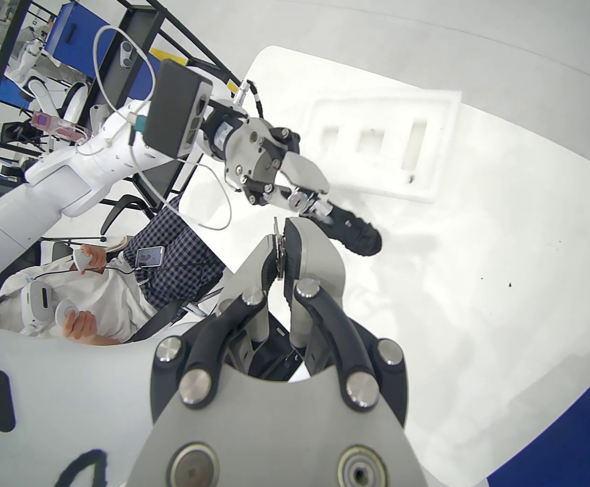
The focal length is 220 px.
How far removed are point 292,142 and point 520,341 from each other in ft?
1.617

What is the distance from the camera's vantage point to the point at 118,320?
2.440 ft

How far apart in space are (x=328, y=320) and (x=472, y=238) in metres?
0.449

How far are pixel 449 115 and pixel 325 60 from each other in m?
0.324

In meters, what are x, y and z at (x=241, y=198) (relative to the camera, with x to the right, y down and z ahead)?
(-0.152, -0.126, 0.619)

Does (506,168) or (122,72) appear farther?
(122,72)

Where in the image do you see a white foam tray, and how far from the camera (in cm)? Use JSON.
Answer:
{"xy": [384, 151], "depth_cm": 44.1}

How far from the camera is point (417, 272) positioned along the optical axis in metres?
0.435

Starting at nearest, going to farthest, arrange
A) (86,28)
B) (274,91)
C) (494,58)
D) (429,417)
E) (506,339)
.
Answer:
1. (506,339)
2. (429,417)
3. (274,91)
4. (494,58)
5. (86,28)

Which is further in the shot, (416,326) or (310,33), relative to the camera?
(310,33)

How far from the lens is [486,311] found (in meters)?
0.385

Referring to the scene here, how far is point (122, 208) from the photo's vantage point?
871 millimetres

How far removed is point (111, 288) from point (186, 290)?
0.253 m

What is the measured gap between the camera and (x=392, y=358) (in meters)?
0.070

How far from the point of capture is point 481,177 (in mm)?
392

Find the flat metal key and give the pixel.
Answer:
(278, 239)

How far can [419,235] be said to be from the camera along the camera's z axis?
435 millimetres

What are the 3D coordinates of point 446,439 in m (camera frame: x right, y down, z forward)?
(0.283, 0.368, 0.399)

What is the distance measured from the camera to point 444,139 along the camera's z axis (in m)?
0.397
